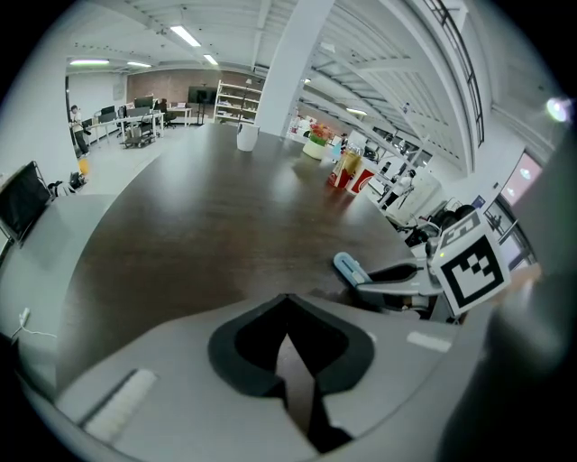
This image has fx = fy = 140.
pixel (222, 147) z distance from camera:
422 mm
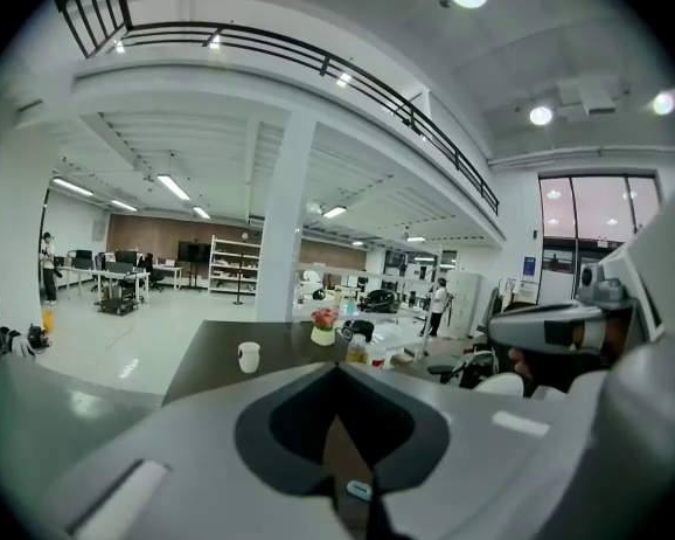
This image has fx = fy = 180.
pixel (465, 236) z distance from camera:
4284 mm
